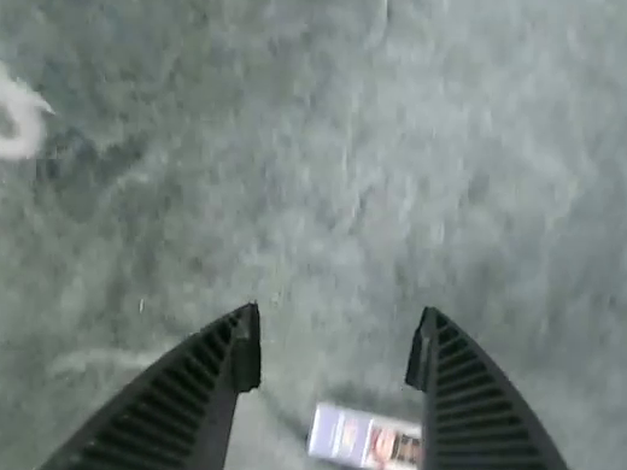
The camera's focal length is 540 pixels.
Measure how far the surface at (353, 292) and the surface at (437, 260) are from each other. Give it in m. 0.032 metres
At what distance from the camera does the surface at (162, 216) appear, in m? 0.204 metres
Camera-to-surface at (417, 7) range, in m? 0.211 metres
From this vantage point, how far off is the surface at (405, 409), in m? 0.193 metres
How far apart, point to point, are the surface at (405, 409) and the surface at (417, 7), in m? 0.151 metres
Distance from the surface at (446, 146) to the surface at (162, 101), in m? 0.109 metres
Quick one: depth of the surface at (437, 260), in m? 0.198 metres
